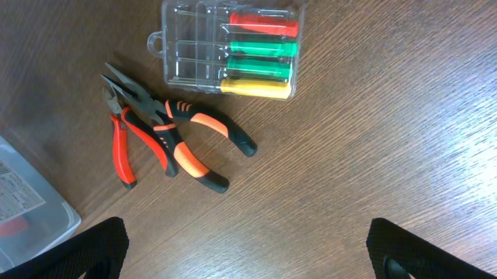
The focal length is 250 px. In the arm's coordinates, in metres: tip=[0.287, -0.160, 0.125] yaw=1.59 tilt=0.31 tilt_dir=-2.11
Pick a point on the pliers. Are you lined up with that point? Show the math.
Pliers: at (168, 111)
Going straight down, the gripper lands at: (287, 139)
Gap right in the image ~ -0.107 m
Gap up in the image ~ 0.022 m
Image right, in the arm's axes = (cos(yaw), sin(yaw)) = (cos(1.59), sin(1.59)) = (-0.019, 1.000)
Image up, in the arm's axes = (-sin(yaw), cos(yaw)) = (-1.000, -0.019)
Move = gap right * image right + gap up * image up = -0.107 * (-0.019, 1.000) + 0.022 * (-1.000, -0.019) = (-0.020, -0.107) m
Goal = tip + move = (0.287, -0.160) + (-0.020, -0.107) = (0.267, -0.267) m
Distance to move = sqrt((-0.020)**2 + (-0.107)**2) = 0.109 m
Lined up (within 0.02 m)? 0.109 >= 0.02, so no
